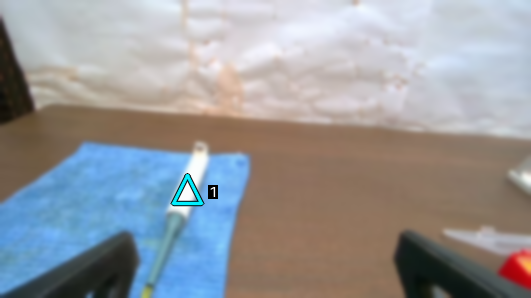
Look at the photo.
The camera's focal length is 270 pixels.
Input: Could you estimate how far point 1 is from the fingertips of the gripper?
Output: ~28.1 cm
